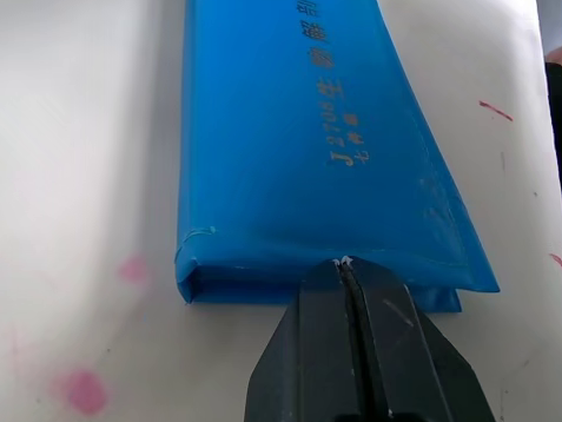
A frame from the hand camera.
- the point at column 521, row 394 camera range: 124 millimeters
- the point at column 129, row 251 camera range: 112 millimeters
- the point at column 25, row 296 camera range: 99 millimeters
- the point at column 246, row 251 camera range: 99 millimeters
- the point at column 270, row 202 camera range: 107 millimeters
- the point at column 343, row 341 camera range: 65 millimeters
- the point at column 270, row 202 to the point at column 246, row 251 dist: 15 millimeters
- measured distance the point at column 343, row 341 to the point at column 129, row 251: 66 millimeters
